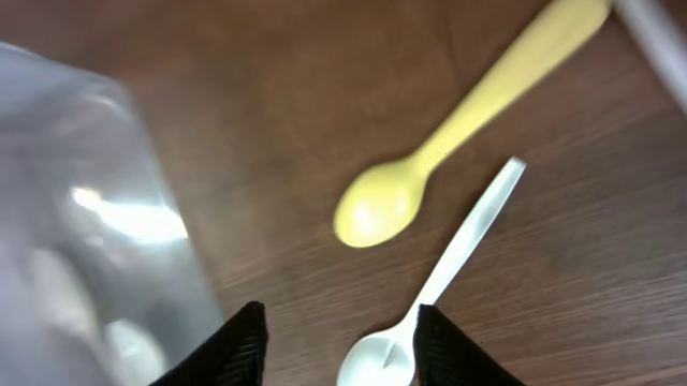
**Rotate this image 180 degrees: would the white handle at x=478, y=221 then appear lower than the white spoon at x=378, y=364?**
yes

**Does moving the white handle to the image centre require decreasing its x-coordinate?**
yes

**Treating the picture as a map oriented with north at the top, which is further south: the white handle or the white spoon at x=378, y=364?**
the white spoon

